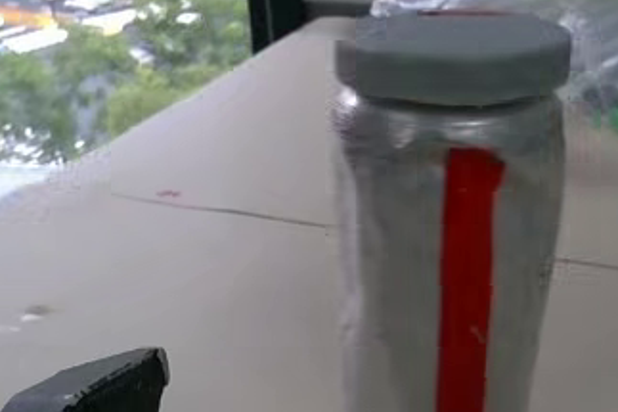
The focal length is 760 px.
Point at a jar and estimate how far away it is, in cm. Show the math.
Location: (450, 250)
Edge pixels: (342, 248), (552, 255)
Apparent size = sqrt((552 - 342)^2 + (255 - 248)^2) = 210 px
Real size ≈ 4.7 cm
Distance = focal length * real size / apparent size = 760 * 4.7 / 210 = 17.0 cm
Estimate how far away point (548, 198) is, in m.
0.161
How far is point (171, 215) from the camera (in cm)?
34.4
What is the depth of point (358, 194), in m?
0.162
